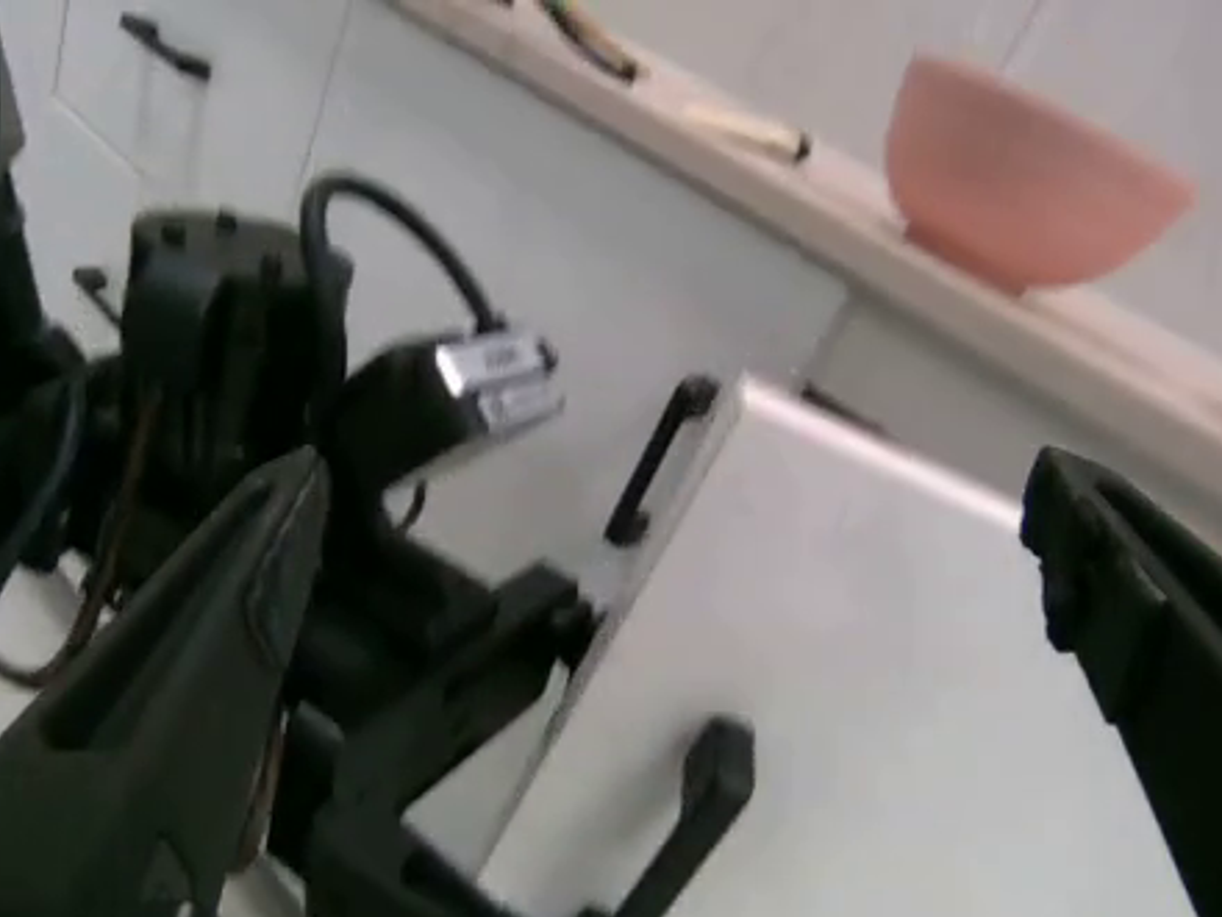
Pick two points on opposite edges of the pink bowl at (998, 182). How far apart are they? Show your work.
Physical span ~ 12.5 cm
Edge pixels: (890, 127), (1135, 252)
Span in pixels = sqrt((1135 - 890)**2 + (252 - 127)**2) = 275 px
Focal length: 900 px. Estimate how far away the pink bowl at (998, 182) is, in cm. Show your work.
Depth = focal length * physical span / span in pixels = 900 * 12.5 / 275 = 40.9 cm
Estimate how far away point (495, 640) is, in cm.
24.3
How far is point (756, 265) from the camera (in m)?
0.425
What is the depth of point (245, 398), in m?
0.233
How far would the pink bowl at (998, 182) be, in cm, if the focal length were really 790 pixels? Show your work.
Depth = focal length * physical span / span in pixels = 790 * 12.5 / 275 = 35.9 cm
